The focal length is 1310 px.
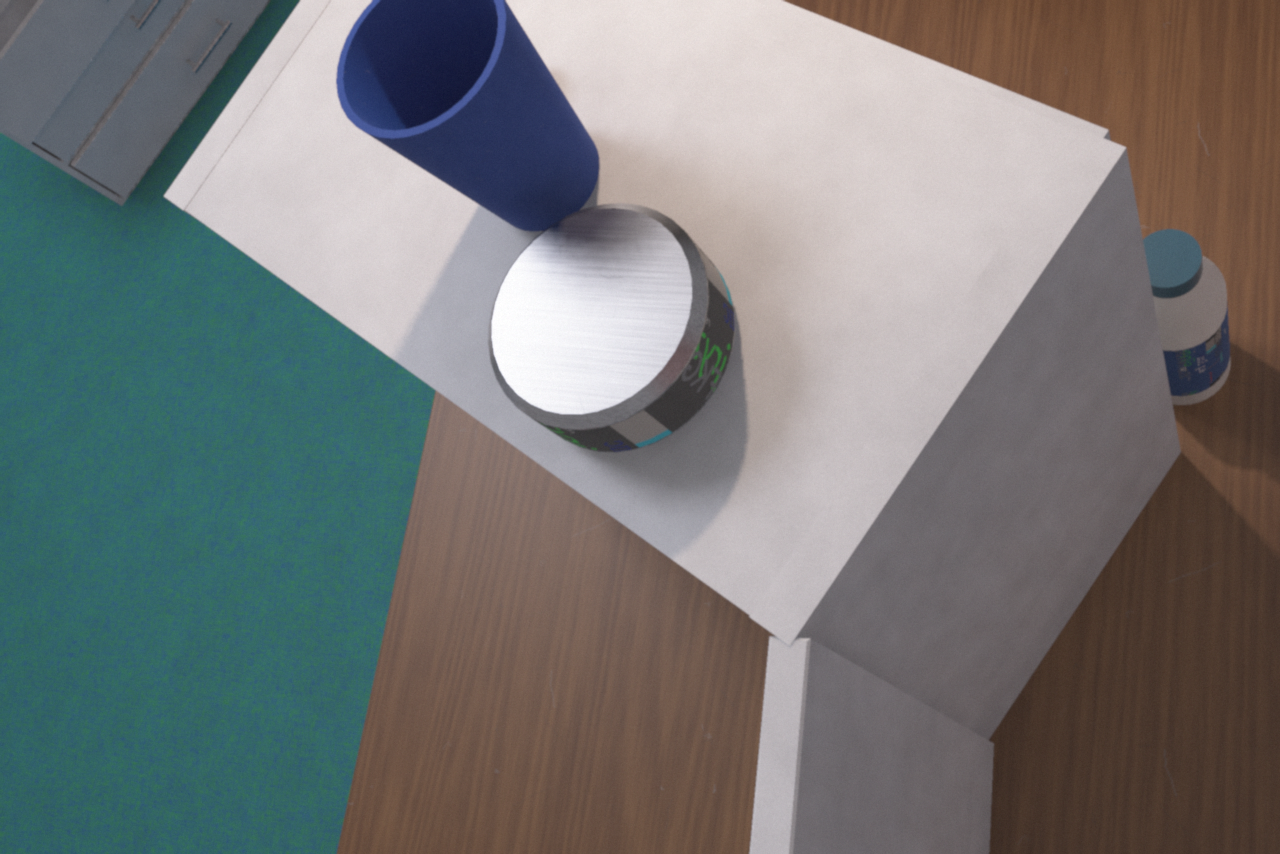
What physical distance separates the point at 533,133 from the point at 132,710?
1.797 metres

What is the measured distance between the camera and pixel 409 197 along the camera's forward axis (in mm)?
551

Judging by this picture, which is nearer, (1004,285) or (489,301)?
(1004,285)

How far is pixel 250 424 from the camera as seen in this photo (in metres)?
2.092

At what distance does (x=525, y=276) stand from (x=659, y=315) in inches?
2.27

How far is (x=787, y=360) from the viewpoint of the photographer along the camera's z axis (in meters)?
0.455

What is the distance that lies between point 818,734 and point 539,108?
0.769 feet

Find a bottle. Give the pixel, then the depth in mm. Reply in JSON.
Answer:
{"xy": [1189, 315], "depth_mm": 631}

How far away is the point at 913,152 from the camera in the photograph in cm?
46.0

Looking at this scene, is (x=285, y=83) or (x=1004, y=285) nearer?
(x=1004, y=285)

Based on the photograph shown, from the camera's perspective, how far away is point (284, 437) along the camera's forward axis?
6.738ft

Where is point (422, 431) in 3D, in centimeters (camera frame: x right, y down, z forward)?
(-32.3, 0.7, 194.6)

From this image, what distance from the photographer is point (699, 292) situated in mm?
439

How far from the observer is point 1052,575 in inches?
25.19

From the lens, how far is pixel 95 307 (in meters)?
2.331

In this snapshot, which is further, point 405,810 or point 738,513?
point 405,810

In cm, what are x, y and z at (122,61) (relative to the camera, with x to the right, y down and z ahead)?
(-88.4, -62.4, 223.6)

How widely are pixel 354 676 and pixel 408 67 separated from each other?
1497mm
